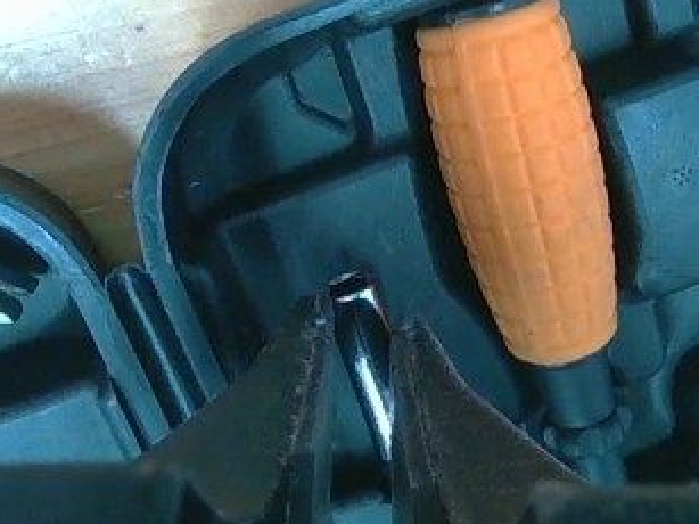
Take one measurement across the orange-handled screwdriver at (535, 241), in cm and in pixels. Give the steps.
Real span ≈ 2.4 cm
Endpoints: (470, 256), (608, 226)
Apparent span = √((608 - 470)² + (256 - 226)²) = 141 px
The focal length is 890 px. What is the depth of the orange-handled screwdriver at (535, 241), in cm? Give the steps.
Depth = focal length · real span / apparent span = 890 · 2.4 / 141 = 15.1 cm
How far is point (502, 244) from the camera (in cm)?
14.7
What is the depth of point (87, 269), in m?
0.138
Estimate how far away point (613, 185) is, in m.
0.155
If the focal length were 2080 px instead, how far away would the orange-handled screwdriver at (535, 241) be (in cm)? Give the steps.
Depth = focal length · real span / apparent span = 2080 · 2.4 / 141 = 35.4 cm
